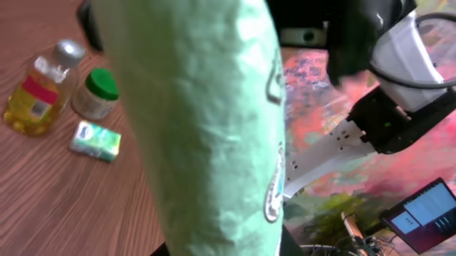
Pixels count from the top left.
To stop the barcode at [40, 107] from being pushed sideways into the teal plastic packet at [192, 49], which side of the barcode at [40, 107] should a stopper go on, left or right, as the camera sees it?
right

Moving sideways, through which edge could the barcode at [40, 107] leave the frame only after the longer trip: right or left?
right

If a radar at the camera scanned the scene, which of the barcode at [40, 107] or the teal plastic packet at [192, 49] would give the longer echo delay?
the barcode

Would it be correct to say the barcode at [40, 107] sits farther from the lens than the teal plastic packet at [192, 49]?
yes

